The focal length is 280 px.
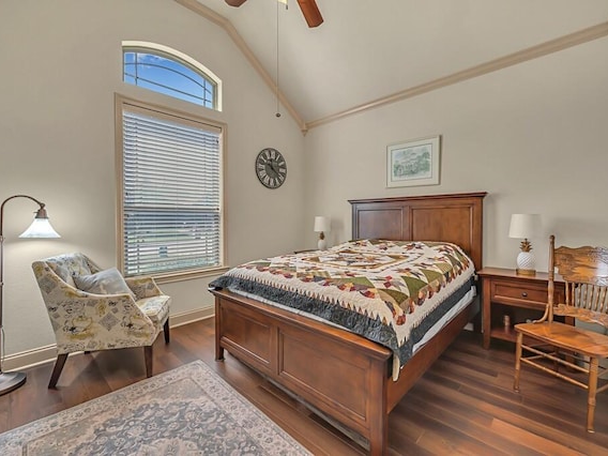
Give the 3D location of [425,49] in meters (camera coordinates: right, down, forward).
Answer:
(1.39, -2.05, 3.25)

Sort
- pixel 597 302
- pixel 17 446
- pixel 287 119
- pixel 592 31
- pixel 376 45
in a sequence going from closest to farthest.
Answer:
pixel 17 446, pixel 597 302, pixel 592 31, pixel 376 45, pixel 287 119

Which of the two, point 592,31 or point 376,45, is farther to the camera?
point 376,45

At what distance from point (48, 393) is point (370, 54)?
14.9 ft

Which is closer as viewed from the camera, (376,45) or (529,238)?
(529,238)

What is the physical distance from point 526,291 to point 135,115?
14.2 ft

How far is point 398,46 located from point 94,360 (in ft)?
14.9

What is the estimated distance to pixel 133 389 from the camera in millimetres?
2114

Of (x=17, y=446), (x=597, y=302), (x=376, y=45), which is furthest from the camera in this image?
(x=376, y=45)

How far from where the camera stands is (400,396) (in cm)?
167

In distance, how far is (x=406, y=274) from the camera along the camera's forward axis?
2011 mm

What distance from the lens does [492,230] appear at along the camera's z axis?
3.14 metres

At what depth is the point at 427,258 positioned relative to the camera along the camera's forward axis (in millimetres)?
2679

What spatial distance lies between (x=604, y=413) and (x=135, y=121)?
4.67 meters

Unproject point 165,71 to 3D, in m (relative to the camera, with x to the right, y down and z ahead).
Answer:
(-1.67, -1.89, 3.43)

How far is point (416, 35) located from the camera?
3153mm

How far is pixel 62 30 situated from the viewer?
8.62 ft

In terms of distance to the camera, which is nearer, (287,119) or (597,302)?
(597,302)

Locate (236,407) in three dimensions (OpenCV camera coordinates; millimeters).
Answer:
(-456, 1203, 1904)

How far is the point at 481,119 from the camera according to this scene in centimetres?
320

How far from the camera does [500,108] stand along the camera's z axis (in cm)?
307

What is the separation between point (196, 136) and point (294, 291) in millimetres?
2652

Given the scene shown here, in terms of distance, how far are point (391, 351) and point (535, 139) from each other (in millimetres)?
2823
